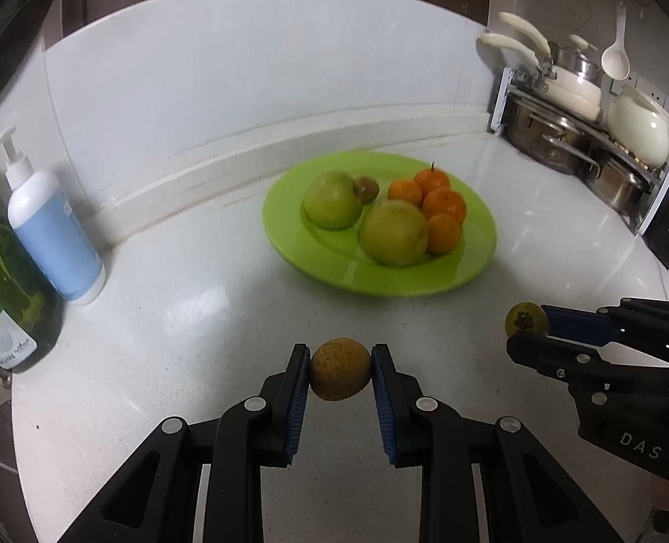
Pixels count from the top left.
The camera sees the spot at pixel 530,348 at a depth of 11.1 centimeters.
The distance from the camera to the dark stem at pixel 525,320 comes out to 12.5 centimeters.
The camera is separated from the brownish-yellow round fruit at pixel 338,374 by 10.6 centimeters.
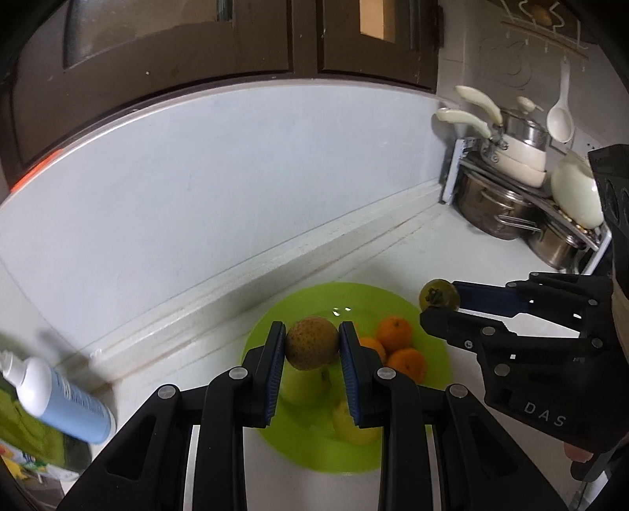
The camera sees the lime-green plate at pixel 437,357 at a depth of 22.8 centimeters.
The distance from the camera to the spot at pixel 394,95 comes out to 26.6 centimeters.
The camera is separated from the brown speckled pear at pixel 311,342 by 10.8 centimeters.
